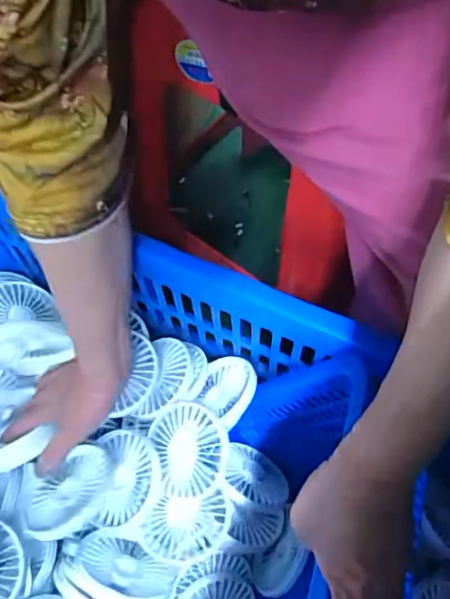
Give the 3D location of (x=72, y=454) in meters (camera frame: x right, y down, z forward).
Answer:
(-0.141, 0.144, 0.466)

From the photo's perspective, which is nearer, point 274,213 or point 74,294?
point 74,294

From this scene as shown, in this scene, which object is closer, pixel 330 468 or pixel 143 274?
pixel 330 468

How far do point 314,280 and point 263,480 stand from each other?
23.5 cm

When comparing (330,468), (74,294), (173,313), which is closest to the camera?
(330,468)

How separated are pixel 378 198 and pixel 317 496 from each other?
0.182 meters

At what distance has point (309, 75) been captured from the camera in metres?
0.316

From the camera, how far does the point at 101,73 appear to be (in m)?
0.283

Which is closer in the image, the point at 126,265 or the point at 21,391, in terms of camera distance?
the point at 126,265

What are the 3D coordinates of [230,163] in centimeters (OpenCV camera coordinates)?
(1.1, -24.8, 96.8)

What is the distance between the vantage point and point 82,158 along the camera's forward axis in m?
0.323

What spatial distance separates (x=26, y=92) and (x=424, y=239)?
0.243 m

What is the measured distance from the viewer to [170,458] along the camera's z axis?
45.4 centimetres

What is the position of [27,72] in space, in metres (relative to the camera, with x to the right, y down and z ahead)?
(-0.100, -0.114, 0.270)

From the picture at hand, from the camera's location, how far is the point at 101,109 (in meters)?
0.297

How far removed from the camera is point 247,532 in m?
0.493

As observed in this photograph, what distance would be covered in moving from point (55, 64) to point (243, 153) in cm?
73.4

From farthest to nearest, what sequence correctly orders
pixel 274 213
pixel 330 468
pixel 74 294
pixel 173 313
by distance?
pixel 274 213, pixel 173 313, pixel 74 294, pixel 330 468

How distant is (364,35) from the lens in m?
0.298

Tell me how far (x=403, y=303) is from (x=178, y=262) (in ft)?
0.593

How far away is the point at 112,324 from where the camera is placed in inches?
16.44

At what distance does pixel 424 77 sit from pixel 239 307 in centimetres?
20.9

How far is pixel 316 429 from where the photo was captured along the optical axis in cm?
52.5
